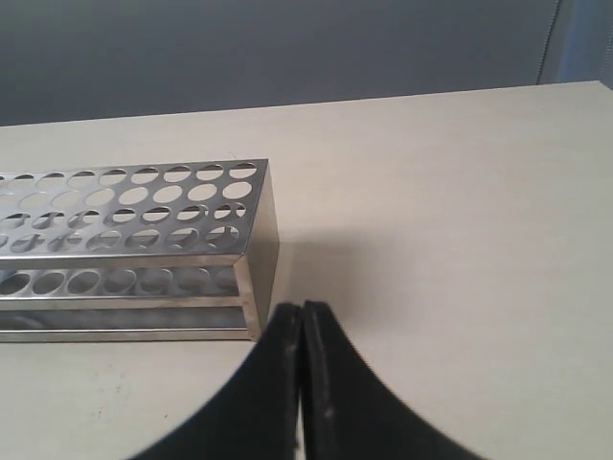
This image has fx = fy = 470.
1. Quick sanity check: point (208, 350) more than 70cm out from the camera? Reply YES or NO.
NO
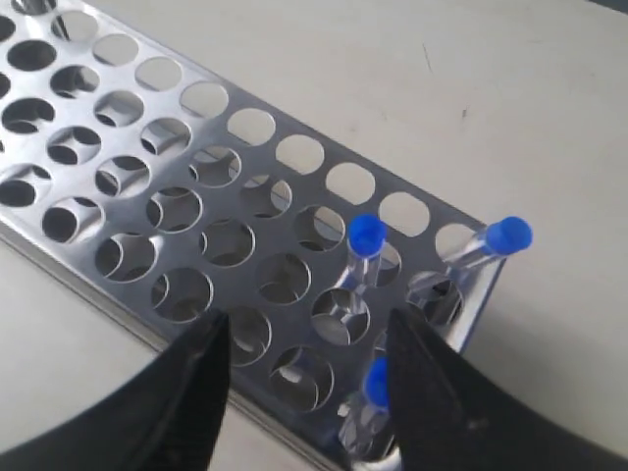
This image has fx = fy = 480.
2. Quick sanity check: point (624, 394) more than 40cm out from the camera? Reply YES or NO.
NO
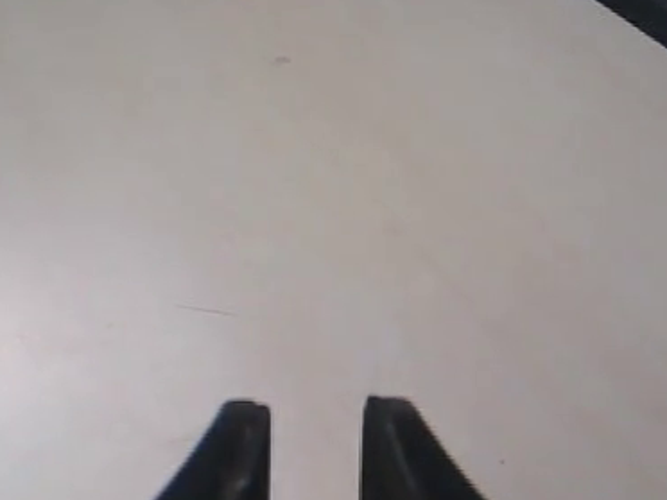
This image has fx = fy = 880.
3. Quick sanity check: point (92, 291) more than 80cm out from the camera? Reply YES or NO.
NO
